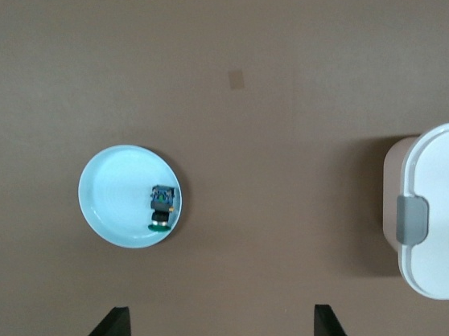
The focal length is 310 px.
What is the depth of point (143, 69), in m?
0.518
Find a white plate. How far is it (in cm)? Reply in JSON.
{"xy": [118, 178], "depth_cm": 55.5}
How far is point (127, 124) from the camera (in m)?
0.538
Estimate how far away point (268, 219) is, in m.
0.563
